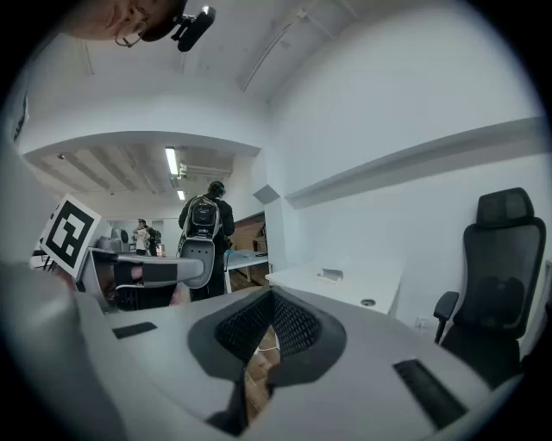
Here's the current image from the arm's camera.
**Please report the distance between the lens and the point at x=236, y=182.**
2822 mm

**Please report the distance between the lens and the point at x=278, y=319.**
91 mm

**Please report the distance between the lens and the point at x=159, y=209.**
3752 mm

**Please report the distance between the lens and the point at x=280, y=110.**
1359 mm

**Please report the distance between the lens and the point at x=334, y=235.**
1084 mm

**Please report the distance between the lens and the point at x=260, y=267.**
2242 mm

